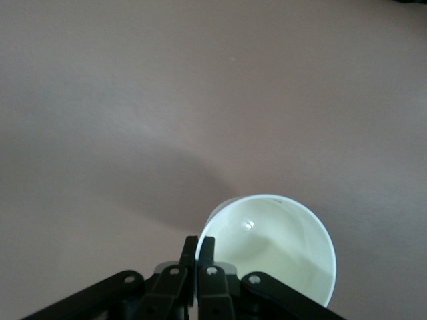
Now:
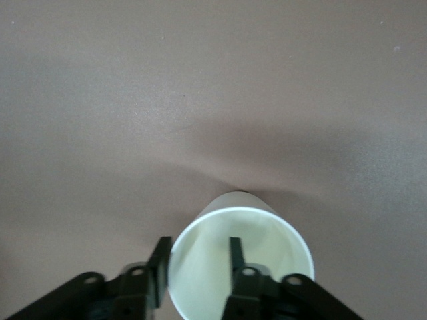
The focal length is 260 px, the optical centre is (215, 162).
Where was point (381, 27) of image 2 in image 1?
[224, 42]
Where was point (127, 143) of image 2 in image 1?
[30, 105]
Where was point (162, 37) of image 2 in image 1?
[67, 31]
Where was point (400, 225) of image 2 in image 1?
[230, 197]
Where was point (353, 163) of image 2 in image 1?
[197, 142]
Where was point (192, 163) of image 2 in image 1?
[77, 127]
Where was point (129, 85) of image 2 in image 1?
[39, 62]
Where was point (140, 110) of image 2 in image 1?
[44, 82]
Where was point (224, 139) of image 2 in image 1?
[102, 112]
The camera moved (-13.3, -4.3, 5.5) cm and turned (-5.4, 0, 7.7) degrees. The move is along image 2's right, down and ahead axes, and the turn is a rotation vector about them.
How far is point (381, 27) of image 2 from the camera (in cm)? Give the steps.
In image 1: (224, 42)
Lens distortion: small
Without the rotation = (224, 42) rotated by (5.4, 0, -7.7) degrees = (206, 11)
Parallax in x = 206 - 381 = -175 px
Pixels from centre = 206 - 215 = -9 px
Depth = (focal length * move right - pixels from centre * move ahead) / parallax = (260 * (-13.3) - (-9) * 5.5) / (-175) = (-3458 - (-49.5)) / (-175) = -3408.5 / (-175) = 19.5 cm
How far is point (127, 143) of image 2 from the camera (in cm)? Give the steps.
In image 1: (30, 105)
Lens distortion: small
Without the rotation = (30, 105) rotated by (5.4, 0, -7.7) degrees = (18, 105)
Parallax in x = 18 - 127 = -109 px
Pixels from centre = 18 - 215 = -197 px
Depth = (focal length * move right - pixels from centre * move ahead) / parallax = (260 * (-13.3) - (-197) * 5.5) / (-109) = (-3458 - (-1083.5)) / (-109) = -2374.5 / (-109) = 21.8 cm
